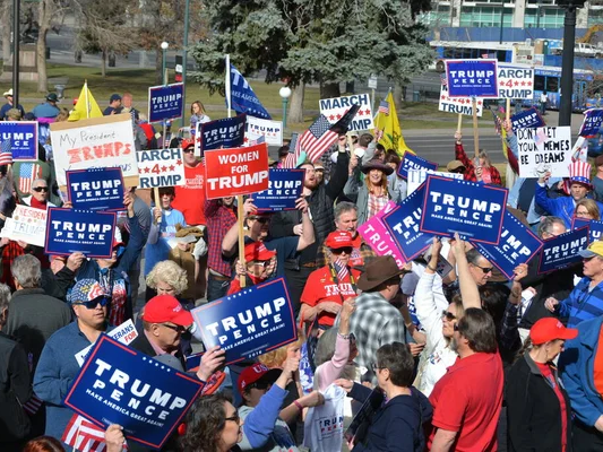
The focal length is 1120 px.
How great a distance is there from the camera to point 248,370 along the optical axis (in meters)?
6.54

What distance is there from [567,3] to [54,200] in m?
7.68

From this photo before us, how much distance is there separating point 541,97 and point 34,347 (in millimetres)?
51530

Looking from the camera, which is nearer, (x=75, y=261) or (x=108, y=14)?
(x=75, y=261)

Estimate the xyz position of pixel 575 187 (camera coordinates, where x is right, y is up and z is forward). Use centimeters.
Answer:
(318, 45, 1309)

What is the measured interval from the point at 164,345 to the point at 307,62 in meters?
30.1

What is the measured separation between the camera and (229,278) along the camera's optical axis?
428 inches

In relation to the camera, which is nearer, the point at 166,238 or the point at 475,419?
the point at 475,419

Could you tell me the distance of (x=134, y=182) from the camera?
11.9 meters

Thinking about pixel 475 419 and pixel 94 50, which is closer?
pixel 475 419

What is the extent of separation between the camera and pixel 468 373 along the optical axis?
21.8 feet

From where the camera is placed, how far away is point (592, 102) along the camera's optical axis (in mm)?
50721

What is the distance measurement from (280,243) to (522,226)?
2.33m

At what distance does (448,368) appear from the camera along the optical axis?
23.7 ft

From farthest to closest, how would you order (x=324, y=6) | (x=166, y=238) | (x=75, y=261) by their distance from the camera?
(x=324, y=6) → (x=166, y=238) → (x=75, y=261)

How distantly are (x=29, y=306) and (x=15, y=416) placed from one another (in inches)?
51.6

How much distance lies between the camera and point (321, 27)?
1468 inches

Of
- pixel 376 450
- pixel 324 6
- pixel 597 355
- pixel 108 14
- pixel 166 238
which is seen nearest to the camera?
pixel 376 450

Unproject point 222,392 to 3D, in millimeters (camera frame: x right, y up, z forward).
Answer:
(-413, -870, 5856)

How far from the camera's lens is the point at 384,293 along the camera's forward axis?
25.9 feet

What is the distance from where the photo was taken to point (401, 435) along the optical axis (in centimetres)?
619

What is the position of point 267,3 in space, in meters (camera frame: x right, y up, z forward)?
(-1.13, 7.39, 37.37)

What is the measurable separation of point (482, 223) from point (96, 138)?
194 inches
